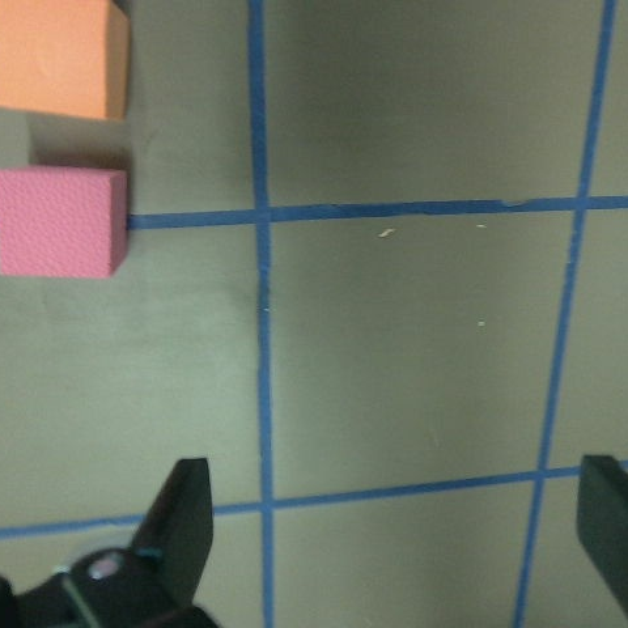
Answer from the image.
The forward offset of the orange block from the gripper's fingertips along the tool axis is sixteen centimetres.
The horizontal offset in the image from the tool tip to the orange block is fifteen centimetres left.
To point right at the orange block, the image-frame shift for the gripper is up.
